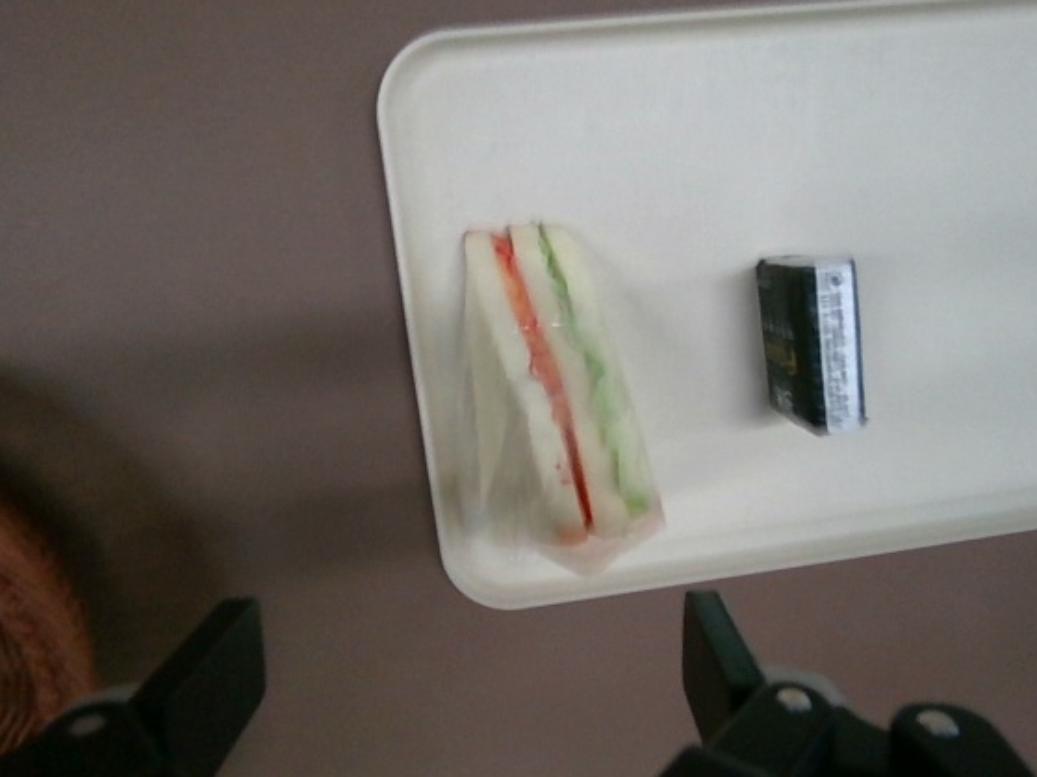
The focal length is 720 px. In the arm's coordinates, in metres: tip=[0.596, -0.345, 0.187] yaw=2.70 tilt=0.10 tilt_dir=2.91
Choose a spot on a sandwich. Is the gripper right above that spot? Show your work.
Sandwich: at (557, 384)
Spot straight below the gripper: (507, 427)
Error right in the image ≈ 0.019 m
Error up in the image ≈ 0.025 m
Image right, in the arm's axes = (cos(yaw), sin(yaw)) = (cos(2.70), sin(2.70)) = (-0.904, 0.427)
Image up, in the arm's axes = (-sin(yaw), cos(yaw)) = (-0.427, -0.904)
Move = error right × image right + error up × image up = 0.019 × (-0.904, 0.427) + 0.025 × (-0.427, -0.904) = (-0.028, -0.014) m
New position = tip + move = (0.596, -0.345) + (-0.028, -0.014) = (0.568, -0.359) m
Length of the move = √((-0.028)² + (-0.014)²) = 0.031 m
Lined up (within 0.02 m)? 0.031 ≥ 0.02, so no
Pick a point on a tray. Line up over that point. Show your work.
Tray: at (939, 130)
Spot straight below the gripper: (507, 427)
Error right in the image ≈ 0.215 m
Error up in the image ≈ 0.136 m
Image right, in the arm's axes = (cos(yaw), sin(yaw)) = (cos(2.70), sin(2.70)) = (-0.904, 0.427)
Image up, in the arm's axes = (-sin(yaw), cos(yaw)) = (-0.427, -0.904)
Move = error right × image right + error up × image up = 0.215 × (-0.904, 0.427) + 0.136 × (-0.427, -0.904) = (-0.252, -0.031) m
New position = tip + move = (0.596, -0.345) + (-0.252, -0.031) = (0.344, -0.376) m
Length of the move = √((-0.252)² + (-0.031)²) = 0.254 m
Lined up before the move (within 0.02 m)? 0.254 ≥ 0.02, so no
